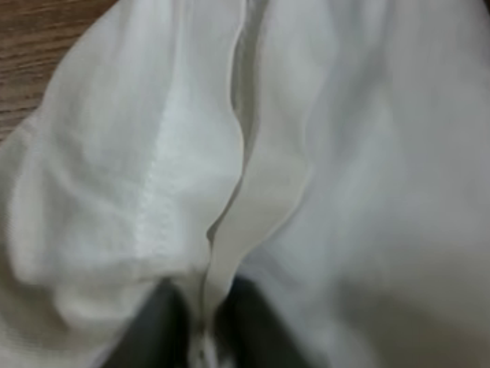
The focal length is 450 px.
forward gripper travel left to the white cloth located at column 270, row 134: 2 cm
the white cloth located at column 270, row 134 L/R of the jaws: right
